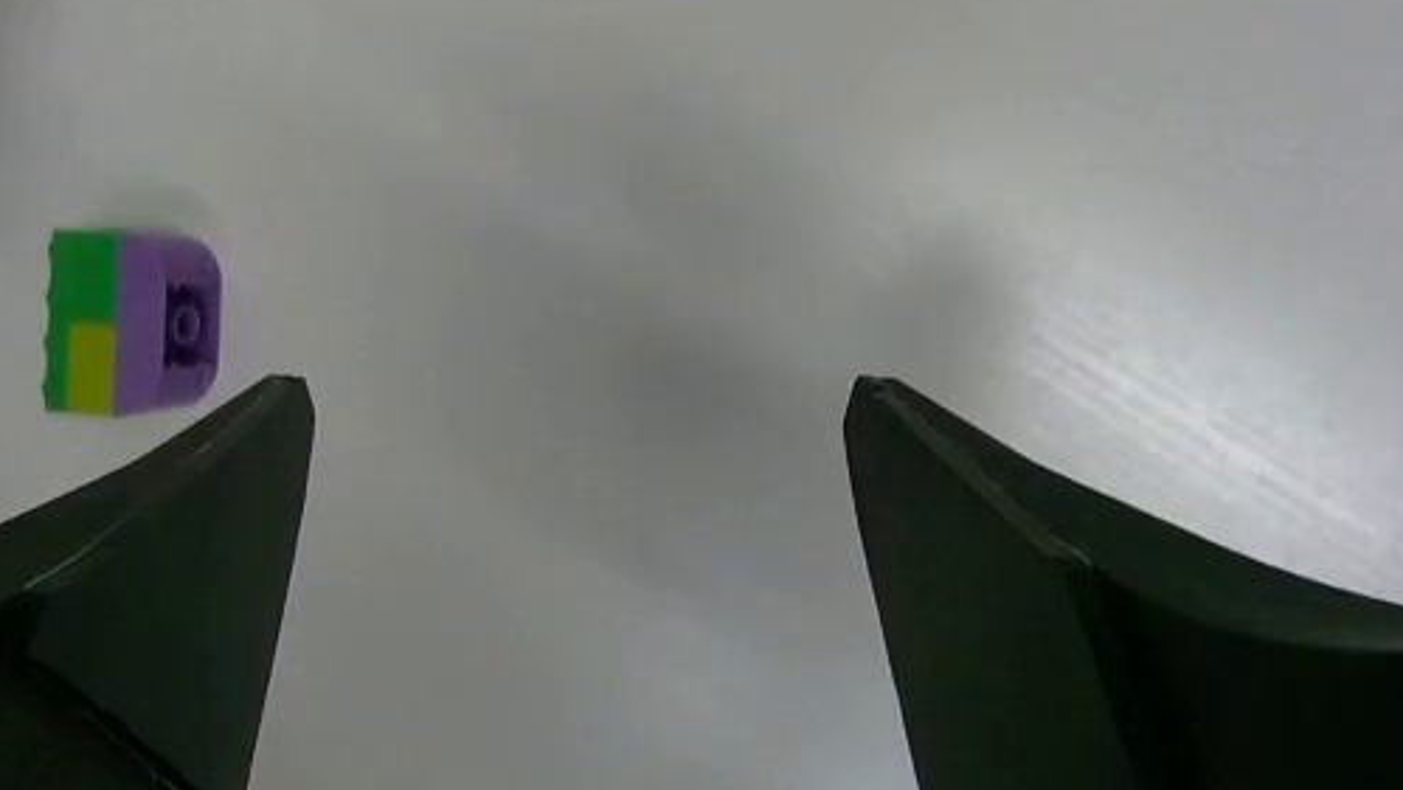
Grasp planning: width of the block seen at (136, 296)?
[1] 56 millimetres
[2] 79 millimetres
[1]
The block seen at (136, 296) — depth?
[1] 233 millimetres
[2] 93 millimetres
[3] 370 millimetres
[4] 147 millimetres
[3]
